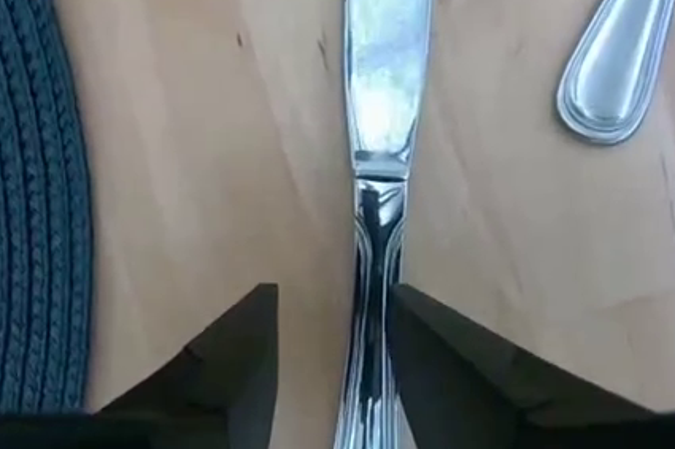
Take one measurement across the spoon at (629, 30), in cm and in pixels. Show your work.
Physical size ≈ 1.7 cm
Edges: (589, 20), (665, 40)
Apparent size = √((665 − 589)² + (40 − 20)²) = 79 px
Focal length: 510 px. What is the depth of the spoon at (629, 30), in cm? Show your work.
Distance = focal length × physical size ÷ apparent size = 510 × 1.7 ÷ 79 = 11.0 cm
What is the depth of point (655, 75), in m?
0.12
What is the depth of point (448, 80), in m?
0.12
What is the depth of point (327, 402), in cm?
11.9
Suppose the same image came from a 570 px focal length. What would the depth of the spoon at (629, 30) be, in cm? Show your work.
Distance = focal length × physical size ÷ apparent size = 570 × 1.7 ÷ 79 = 12.3 cm
